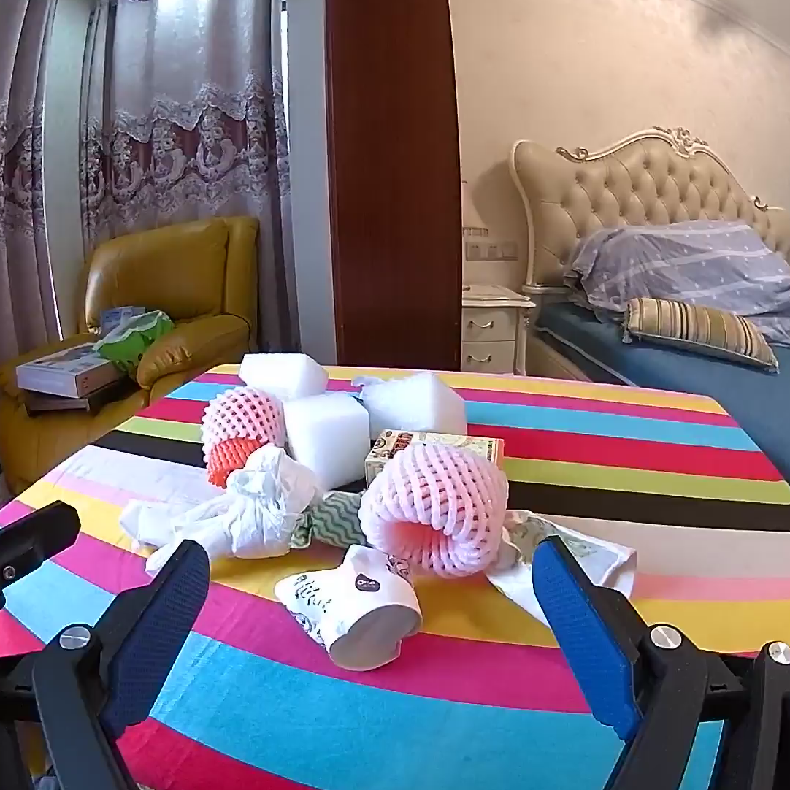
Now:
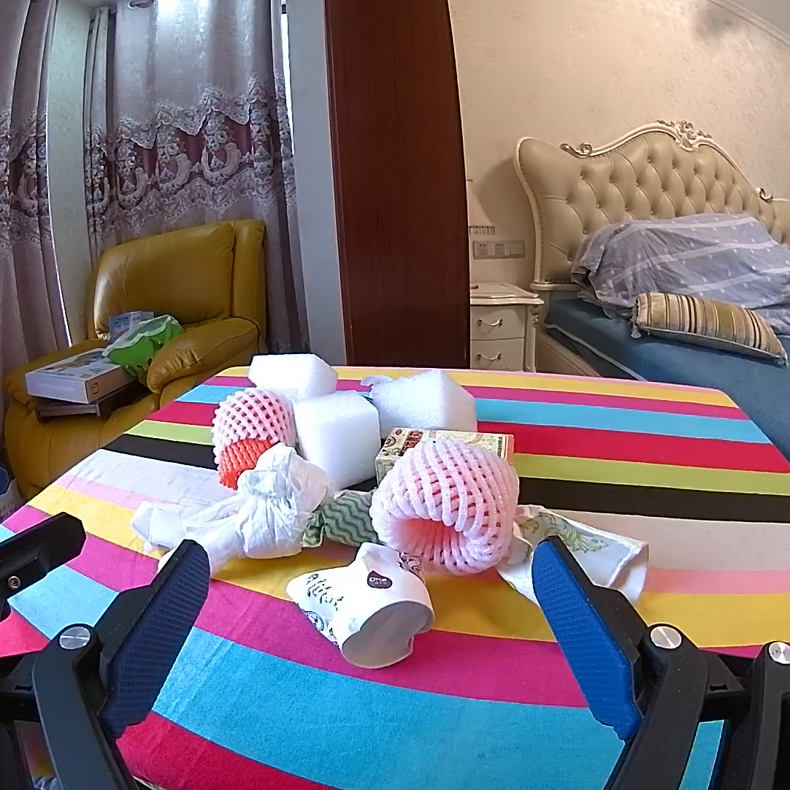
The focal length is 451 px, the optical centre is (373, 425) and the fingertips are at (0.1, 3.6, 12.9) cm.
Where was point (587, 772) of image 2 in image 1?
[572, 776]
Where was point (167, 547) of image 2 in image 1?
[155, 546]
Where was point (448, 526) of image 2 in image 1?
[437, 530]
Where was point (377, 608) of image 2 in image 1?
[365, 611]
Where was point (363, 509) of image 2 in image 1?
[352, 511]
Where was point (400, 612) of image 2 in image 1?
[388, 615]
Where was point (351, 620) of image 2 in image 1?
[339, 623]
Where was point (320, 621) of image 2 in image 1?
[307, 623]
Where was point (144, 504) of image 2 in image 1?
[132, 502]
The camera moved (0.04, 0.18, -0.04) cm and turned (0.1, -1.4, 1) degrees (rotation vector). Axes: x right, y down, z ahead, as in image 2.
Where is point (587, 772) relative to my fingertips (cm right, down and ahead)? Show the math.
Match in image 1: (572, 776)
Lens distortion: too large to triangulate
Depth by eye ≈ 14.3 cm
Right of the camera ≈ 9.9 cm
Down from the camera ≈ 16.0 cm
Offset = (right, down, depth) - fingertips = (9.9, 16.0, 14.3) - (0.1, 3.6, 12.9) = (9.8, 12.4, 1.4) cm
Between the fingers? no
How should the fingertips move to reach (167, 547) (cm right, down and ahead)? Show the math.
Match in image 1: (155, 546)
Lens distortion: too large to triangulate
Depth by eye ≈ 30.7 cm
Right of the camera ≈ -15.6 cm
Down from the camera ≈ 9.3 cm
Offset = (right, down, depth) - fingertips = (-15.6, 9.3, 30.7) - (0.1, 3.6, 12.9) = (-15.7, 5.7, 17.8) cm
Between the fingers? no
